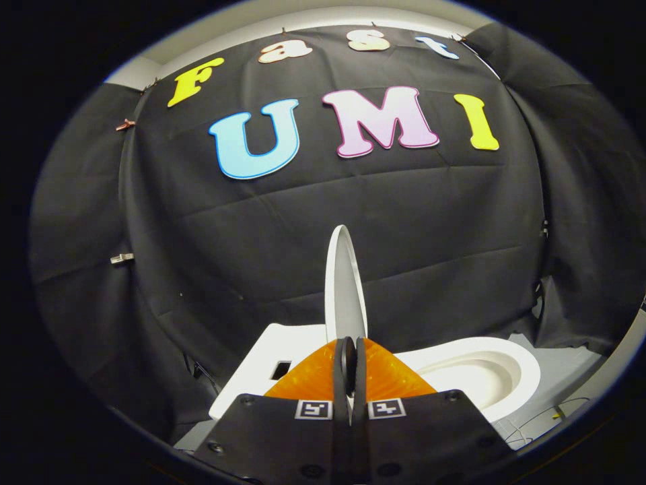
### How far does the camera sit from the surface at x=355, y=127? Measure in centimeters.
63.6 centimeters

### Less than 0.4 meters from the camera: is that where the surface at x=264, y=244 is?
No

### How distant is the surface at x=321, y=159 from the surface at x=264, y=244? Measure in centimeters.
35.7 centimeters

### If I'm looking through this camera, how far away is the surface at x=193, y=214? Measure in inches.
26.6 inches

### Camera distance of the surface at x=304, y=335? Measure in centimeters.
46.6 centimeters

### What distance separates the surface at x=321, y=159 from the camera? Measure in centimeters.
65.4 centimeters

